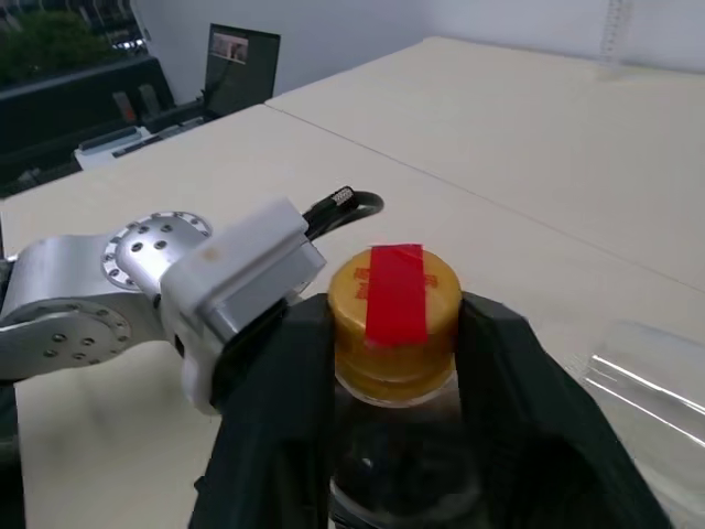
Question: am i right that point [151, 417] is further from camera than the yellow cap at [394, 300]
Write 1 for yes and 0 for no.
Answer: 1

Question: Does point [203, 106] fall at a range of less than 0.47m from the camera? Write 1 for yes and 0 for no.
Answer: 0

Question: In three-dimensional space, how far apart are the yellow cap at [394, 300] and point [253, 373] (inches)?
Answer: Around 1.3in.

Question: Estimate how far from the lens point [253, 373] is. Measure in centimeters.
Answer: It's about 6.7cm away.

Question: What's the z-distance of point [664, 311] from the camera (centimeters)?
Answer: It's about 26.6cm away.

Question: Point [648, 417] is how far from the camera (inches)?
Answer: About 8.6in.

